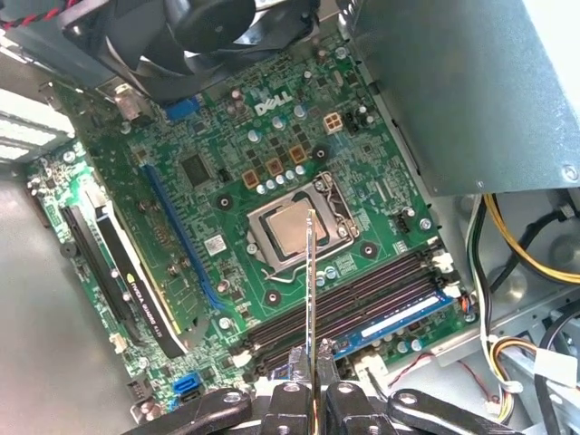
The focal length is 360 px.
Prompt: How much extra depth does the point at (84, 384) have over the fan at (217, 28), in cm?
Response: approximately 7.0 centimeters

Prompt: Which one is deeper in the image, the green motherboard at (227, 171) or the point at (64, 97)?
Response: the green motherboard at (227, 171)

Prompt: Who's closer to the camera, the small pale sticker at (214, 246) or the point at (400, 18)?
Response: the point at (400, 18)

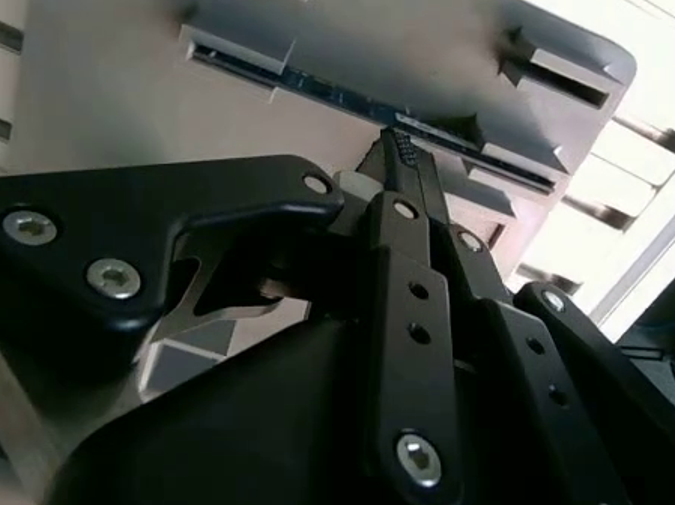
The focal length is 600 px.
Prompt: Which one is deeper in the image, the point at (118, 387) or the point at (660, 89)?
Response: the point at (660, 89)

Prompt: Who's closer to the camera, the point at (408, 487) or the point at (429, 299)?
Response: the point at (408, 487)

